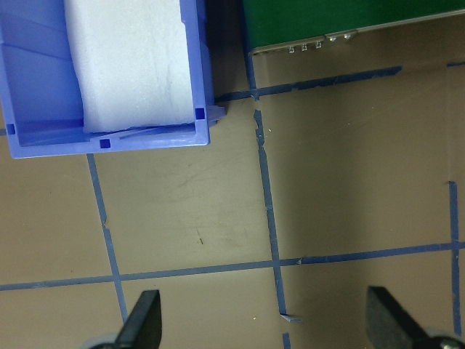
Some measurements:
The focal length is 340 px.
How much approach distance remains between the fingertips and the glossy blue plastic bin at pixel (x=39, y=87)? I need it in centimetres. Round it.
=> 21 cm
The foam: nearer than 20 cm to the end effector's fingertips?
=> No
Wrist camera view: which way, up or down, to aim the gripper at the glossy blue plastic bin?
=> Up
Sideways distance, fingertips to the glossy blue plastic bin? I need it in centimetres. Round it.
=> Left by 22 cm
